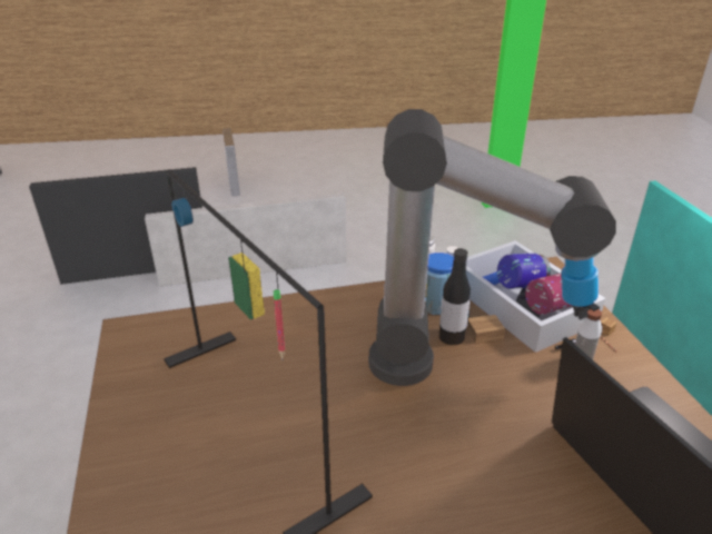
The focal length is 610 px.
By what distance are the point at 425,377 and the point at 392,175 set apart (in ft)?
1.554

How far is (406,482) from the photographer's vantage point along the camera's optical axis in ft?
3.550

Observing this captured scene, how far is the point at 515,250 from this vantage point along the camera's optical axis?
1622 mm

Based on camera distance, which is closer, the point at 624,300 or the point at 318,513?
the point at 318,513

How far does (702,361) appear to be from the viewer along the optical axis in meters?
1.548

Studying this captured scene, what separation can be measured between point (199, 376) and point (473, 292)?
67.8 centimetres

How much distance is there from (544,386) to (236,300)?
668 millimetres

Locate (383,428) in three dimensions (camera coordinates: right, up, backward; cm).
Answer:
(5.3, -31.2, -118.4)

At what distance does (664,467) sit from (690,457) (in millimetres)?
66

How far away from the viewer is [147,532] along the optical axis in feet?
3.286

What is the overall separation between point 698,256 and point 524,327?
512 millimetres

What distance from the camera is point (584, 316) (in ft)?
4.004

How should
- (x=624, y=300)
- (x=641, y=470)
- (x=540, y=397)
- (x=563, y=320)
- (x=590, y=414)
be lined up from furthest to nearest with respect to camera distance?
1. (x=624, y=300)
2. (x=563, y=320)
3. (x=540, y=397)
4. (x=590, y=414)
5. (x=641, y=470)

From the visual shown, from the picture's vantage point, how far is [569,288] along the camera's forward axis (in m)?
1.170

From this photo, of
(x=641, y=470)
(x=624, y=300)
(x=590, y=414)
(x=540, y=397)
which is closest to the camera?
(x=641, y=470)

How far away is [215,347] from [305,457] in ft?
1.221

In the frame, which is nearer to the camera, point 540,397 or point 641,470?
point 641,470

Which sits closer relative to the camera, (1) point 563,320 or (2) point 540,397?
(2) point 540,397

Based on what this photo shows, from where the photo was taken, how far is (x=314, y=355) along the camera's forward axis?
136.2 centimetres

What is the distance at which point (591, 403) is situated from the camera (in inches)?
40.96

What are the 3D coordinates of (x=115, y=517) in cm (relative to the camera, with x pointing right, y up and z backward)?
(-40.2, -41.8, -102.4)

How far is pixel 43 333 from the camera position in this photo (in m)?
2.543

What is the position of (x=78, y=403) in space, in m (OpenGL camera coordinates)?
(-1.000, -0.491, -2.212)
